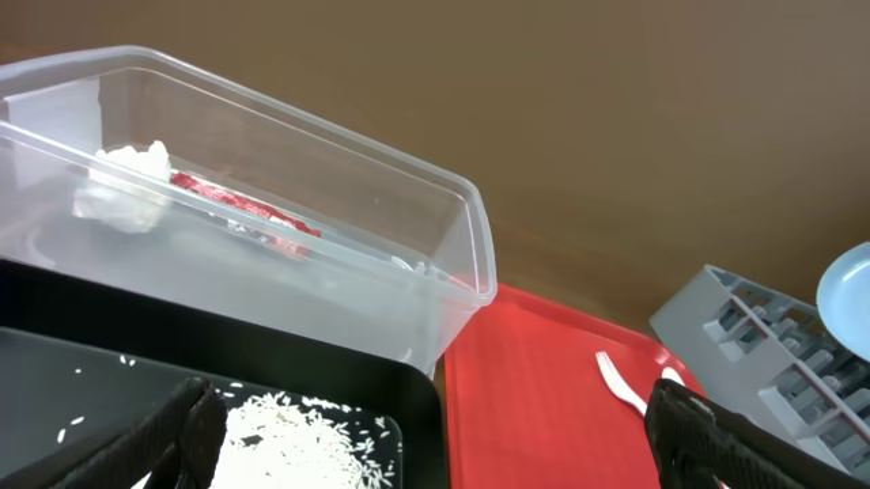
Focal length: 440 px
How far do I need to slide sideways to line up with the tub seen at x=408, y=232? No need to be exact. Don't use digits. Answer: Twenty-seven millimetres to the left
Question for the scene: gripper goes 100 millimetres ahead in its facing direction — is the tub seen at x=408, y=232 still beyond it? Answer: Yes
